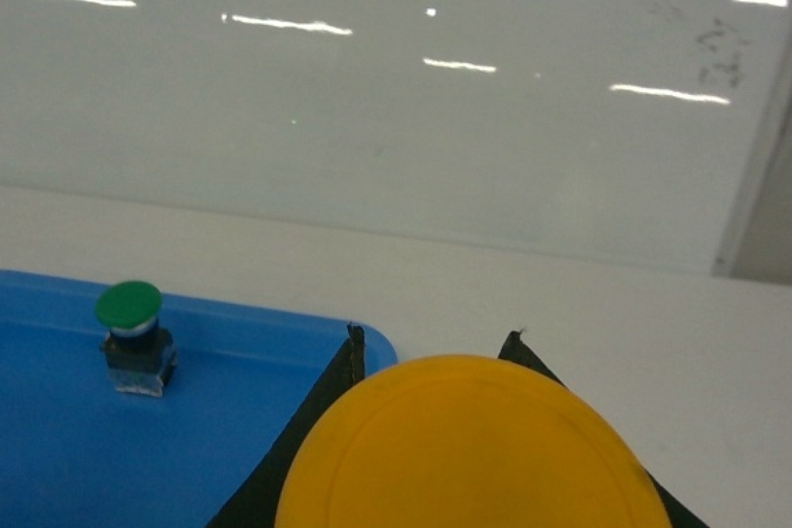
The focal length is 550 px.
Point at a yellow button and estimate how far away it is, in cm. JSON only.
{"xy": [470, 464], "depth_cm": 6.5}
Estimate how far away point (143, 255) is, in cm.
48.2
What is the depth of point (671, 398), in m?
0.423
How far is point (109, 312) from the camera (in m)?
0.321
